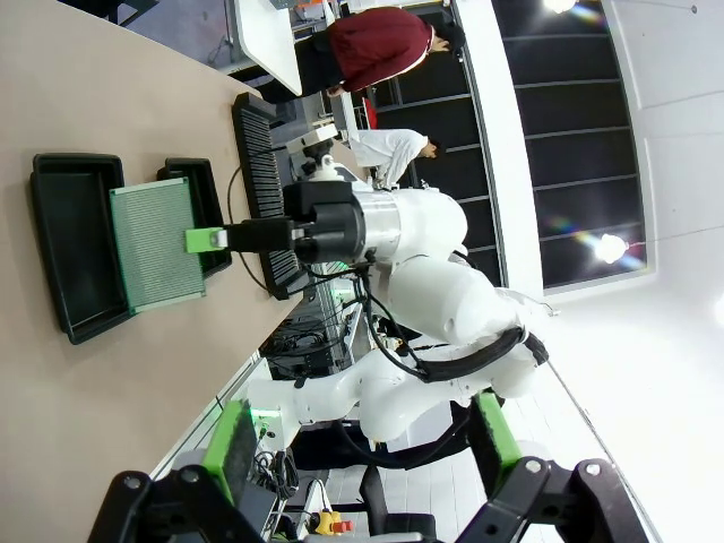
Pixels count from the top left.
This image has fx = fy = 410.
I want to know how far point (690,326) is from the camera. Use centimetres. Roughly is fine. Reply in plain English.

The distance between the lens and point (690,326) is 340 centimetres.

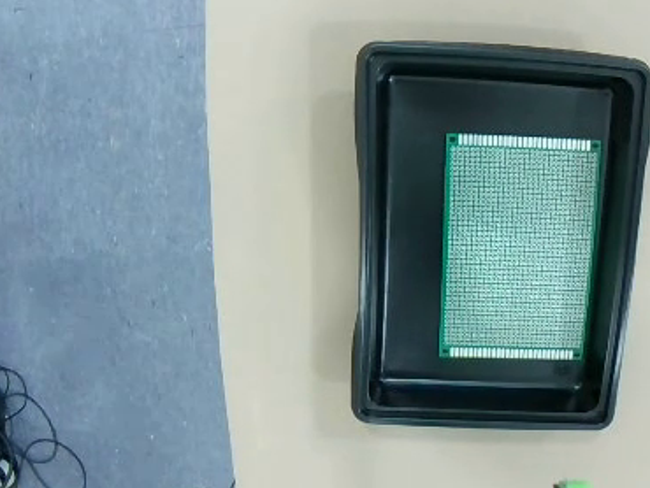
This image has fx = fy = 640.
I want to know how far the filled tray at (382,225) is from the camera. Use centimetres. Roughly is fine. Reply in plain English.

The distance between the lens and the filled tray at (382,225) is 30 centimetres.

